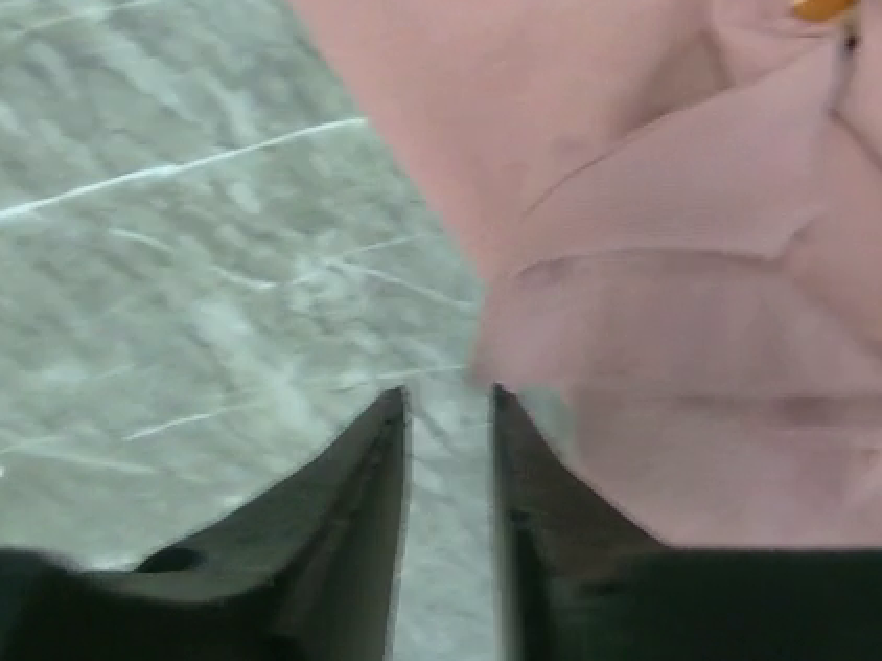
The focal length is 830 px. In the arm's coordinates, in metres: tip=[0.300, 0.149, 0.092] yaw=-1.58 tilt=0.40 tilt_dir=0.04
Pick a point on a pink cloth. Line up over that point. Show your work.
Pink cloth: at (782, 254)
Going straight down, the gripper lands at: (465, 244)
Gap right in the picture ≈ 0.078 m
Gap up in the picture ≈ 0.005 m
Picture right, in the arm's axes = (cos(yaw), sin(yaw)) = (cos(-1.58), sin(-1.58)) = (-0.009, -1.000)
Picture up, in the arm's axes = (-sin(yaw), cos(yaw)) = (1.000, -0.009)
Move = gap right × picture right + gap up × picture up = 0.078 × (-0.009, -1.000) + 0.005 × (1.000, -0.009) = (0.004, -0.078) m
New position = tip + move = (0.300, 0.149) + (0.004, -0.078) = (0.304, 0.071) m
Distance to move = √(0.004² + (-0.078)²) = 0.078 m
Already lined up (within 0.02 m)? 0.078 ≥ 0.02, so no
